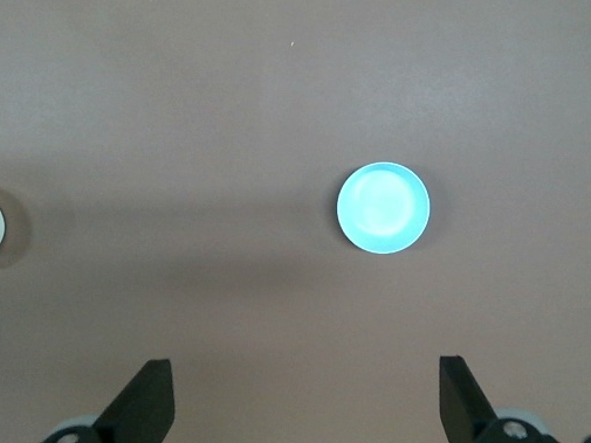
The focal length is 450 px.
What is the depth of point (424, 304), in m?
0.65
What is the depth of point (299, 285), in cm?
64.9
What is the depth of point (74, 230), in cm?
64.7
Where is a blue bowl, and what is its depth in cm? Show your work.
Location: (383, 207)
Edge pixels: (350, 175), (416, 240)
Size in the image = sqrt((416 - 350)^2 + (240 - 175)^2) = 93 px
True size ≈ 12.2 cm
Depth = focal length * true size / size in the image = 450 * 12.2 / 93 = 59.0 cm
